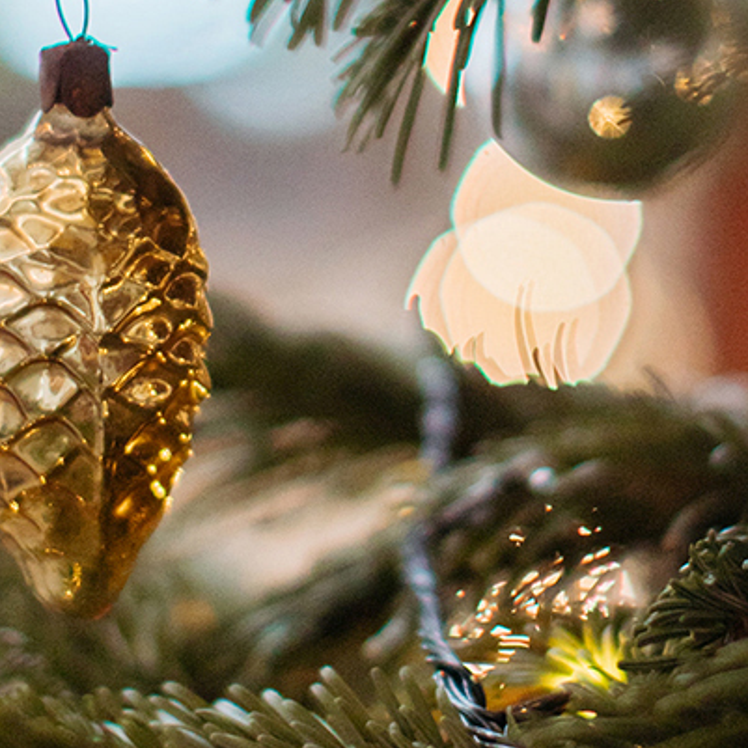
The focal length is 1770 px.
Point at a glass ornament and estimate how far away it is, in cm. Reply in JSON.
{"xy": [75, 340], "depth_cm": 26.1}
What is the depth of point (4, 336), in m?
0.26
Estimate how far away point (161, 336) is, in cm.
26.7
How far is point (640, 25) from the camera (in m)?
0.33
